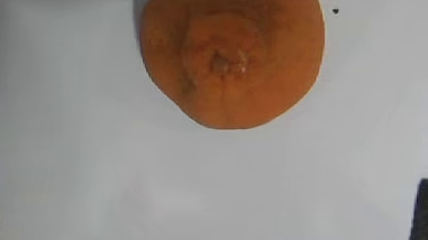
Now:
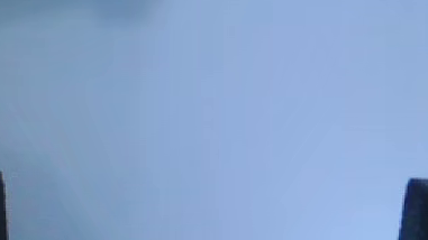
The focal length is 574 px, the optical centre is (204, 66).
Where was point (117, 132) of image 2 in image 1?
out of view
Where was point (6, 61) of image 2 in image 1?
out of view
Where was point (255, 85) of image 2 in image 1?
out of view
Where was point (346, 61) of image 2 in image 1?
out of view
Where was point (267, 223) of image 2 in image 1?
out of view
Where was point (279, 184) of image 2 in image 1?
out of view
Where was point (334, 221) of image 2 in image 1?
out of view
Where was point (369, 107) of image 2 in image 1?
out of view
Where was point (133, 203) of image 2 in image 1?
out of view
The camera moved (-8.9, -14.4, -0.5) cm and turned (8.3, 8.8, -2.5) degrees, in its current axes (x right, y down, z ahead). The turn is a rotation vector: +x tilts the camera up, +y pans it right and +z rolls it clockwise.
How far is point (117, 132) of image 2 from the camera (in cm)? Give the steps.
Same point in image 1: out of view, so can't triangulate
Depth by eye ≈ 27.9 cm
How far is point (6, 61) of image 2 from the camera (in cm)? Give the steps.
Same point in image 1: out of view, so can't triangulate
Depth by eye ≈ 27.8 cm
